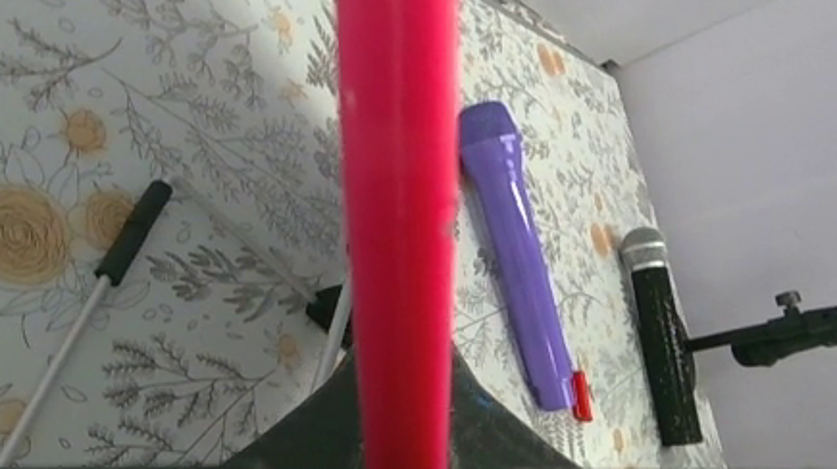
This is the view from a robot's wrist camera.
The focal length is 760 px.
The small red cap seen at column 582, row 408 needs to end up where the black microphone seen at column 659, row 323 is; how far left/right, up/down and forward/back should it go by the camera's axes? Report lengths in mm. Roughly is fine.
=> 118mm to the right, then 50mm up, then 172mm forward
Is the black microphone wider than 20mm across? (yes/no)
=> yes
